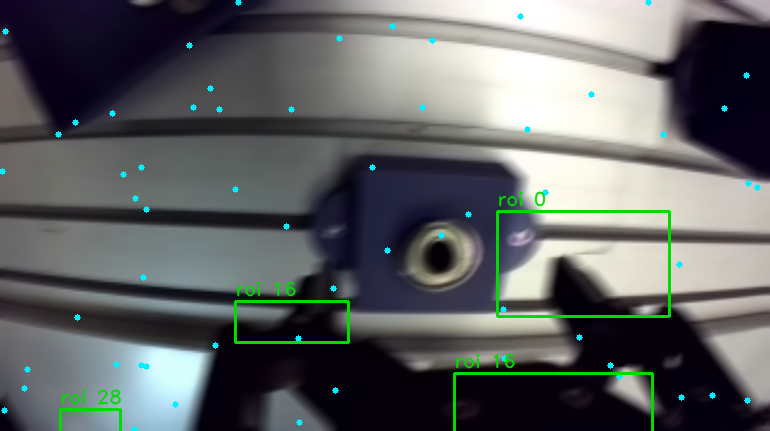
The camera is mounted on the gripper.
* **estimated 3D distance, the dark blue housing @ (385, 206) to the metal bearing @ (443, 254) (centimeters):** 3.5
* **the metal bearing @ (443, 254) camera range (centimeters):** 19.9
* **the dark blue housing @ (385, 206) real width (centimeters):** 7.7
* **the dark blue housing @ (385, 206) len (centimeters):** 11.8
